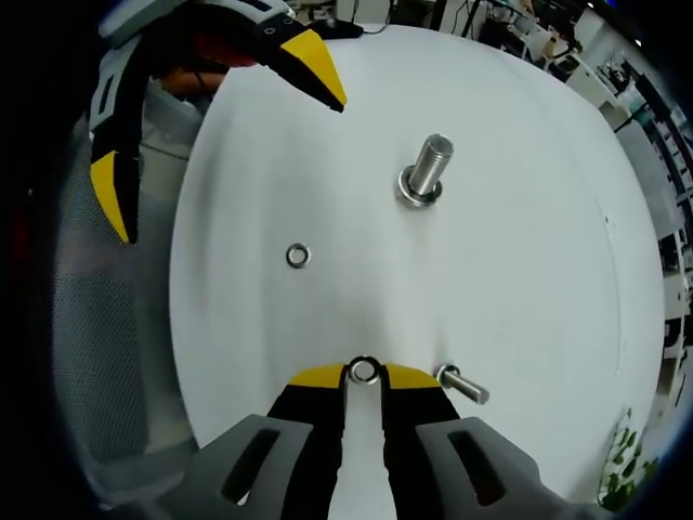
Prompt: From where this photo was taken, how far away is the small bolt at (462, 385)? Use a full sentence.
Response: The small bolt at (462, 385) appears at a camera distance of 4.6in.

Prompt: Estimate the distance from the camera to the surface at (206, 395). Use a full sentence.
Response: Looking through the camera, the surface at (206, 395) is about 5.7in away.

Prompt: Depth check: which is nearer the camera, the surface at (216, 178) or the surface at (259, 313)? Use a full sentence.
Response: Between the surface at (216, 178) and the surface at (259, 313), the lens is nearest to the surface at (259, 313).

